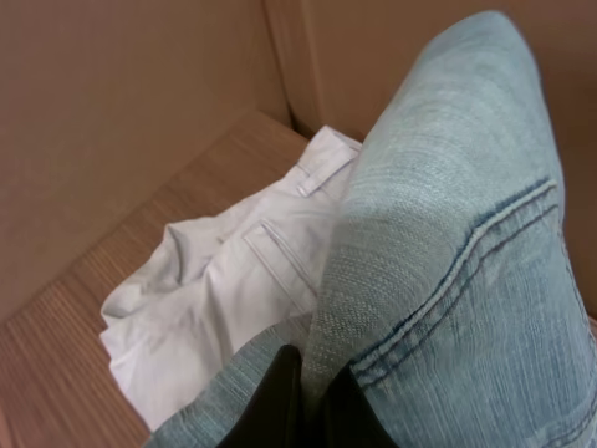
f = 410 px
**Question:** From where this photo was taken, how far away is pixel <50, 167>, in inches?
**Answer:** It's roughly 14.0 inches from the lens.

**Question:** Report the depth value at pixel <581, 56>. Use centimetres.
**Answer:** Maybe 19.4 centimetres.

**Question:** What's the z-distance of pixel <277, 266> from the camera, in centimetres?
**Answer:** That's 32.0 centimetres.

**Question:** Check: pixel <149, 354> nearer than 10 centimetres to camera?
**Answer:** No.

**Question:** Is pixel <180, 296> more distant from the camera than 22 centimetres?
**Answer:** Yes.

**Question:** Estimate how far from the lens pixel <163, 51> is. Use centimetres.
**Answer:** Maybe 37.6 centimetres.

